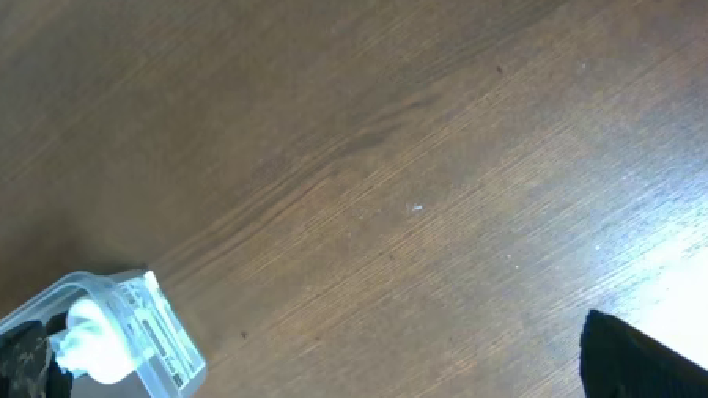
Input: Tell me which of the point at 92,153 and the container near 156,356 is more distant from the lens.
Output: The point at 92,153
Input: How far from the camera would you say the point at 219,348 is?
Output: 43.1 cm
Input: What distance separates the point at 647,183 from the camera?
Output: 40.1 cm
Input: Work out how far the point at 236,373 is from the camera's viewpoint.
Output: 43.1 cm
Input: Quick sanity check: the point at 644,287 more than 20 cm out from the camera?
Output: Yep
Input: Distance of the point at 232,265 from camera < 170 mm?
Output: Nope
